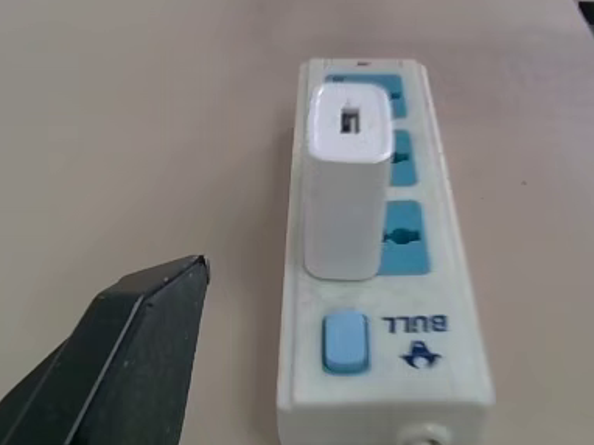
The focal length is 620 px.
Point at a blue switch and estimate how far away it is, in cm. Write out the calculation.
Pixel: (344, 327)
Edges: (322, 342), (367, 342)
Apparent span = 367 − 322 = 45 px
Actual span ≈ 1.2 cm
Depth = focal length × actual span ÷ apparent span = 620 × 1.2 ÷ 45 = 16.5 cm
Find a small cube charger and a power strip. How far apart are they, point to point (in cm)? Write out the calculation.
Small cube charger: pixel (349, 129), depth ≈ 16.0 cm
Power strip: pixel (386, 381), depth ≈ 16.1 cm
Offset in the image plane ≈ 6.7 cm
Depth offset = 16.1 − 16.0 = 0.1 cm
Straight-line distance = √(offset in the image plane² + depth offset²) = √(6.7² + 0.1²) = 6.7 cm
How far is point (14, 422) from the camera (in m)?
0.06
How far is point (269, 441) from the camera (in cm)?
18.6
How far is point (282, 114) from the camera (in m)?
0.29
